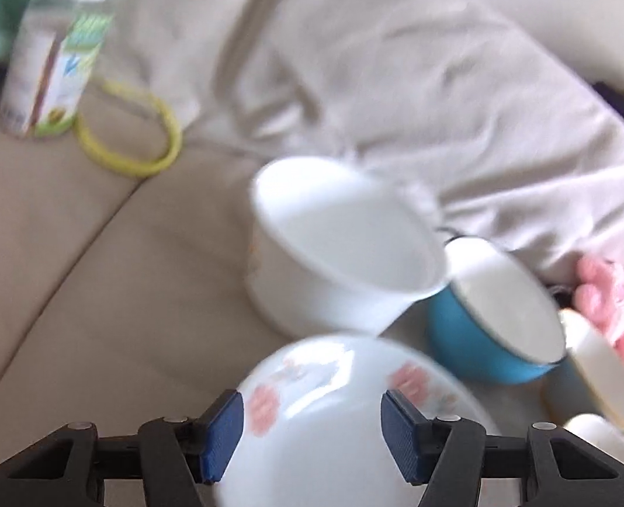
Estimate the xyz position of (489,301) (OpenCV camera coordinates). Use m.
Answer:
(0.163, 0.042, 0.378)

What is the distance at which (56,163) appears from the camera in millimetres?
331

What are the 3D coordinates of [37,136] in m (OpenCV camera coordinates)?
(-0.251, -0.113, 0.337)

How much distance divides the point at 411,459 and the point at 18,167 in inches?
14.22

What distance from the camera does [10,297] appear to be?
9.11 inches

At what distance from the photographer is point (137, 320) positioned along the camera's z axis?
0.264 metres

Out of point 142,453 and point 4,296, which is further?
point 4,296

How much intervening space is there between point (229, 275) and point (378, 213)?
0.126 metres

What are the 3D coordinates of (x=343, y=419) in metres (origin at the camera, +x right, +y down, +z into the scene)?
(0.019, 0.100, 0.251)

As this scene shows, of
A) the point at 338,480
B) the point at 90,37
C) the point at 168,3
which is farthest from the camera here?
the point at 168,3

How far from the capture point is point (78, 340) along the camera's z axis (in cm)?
23.5

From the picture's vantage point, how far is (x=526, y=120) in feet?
1.583

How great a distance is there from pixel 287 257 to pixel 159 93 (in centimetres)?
36.6

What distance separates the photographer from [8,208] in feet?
0.893

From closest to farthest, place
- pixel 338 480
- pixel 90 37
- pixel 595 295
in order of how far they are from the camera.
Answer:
1. pixel 338 480
2. pixel 90 37
3. pixel 595 295

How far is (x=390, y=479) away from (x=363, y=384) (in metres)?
0.063

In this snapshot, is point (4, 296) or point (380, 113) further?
point (380, 113)

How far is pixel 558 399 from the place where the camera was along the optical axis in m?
0.336

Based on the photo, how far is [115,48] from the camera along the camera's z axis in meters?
0.463

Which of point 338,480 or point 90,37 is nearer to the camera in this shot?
point 338,480

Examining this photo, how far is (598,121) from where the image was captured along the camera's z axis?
47.8 cm

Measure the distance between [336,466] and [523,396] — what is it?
0.226m

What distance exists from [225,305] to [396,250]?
0.133 meters
